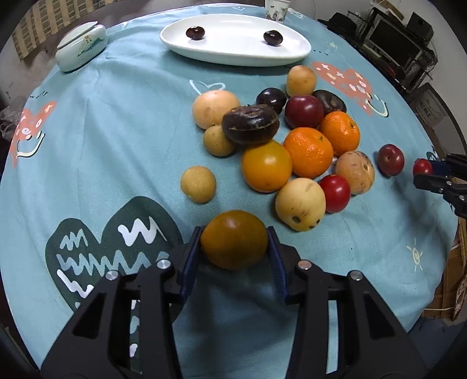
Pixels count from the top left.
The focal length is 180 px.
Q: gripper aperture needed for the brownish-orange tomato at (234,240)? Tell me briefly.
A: The width across the brownish-orange tomato at (234,240) works out to 4.0 centimeters.
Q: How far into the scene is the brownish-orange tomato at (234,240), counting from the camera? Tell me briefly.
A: The distance from the camera to the brownish-orange tomato at (234,240) is 9.5 centimeters.
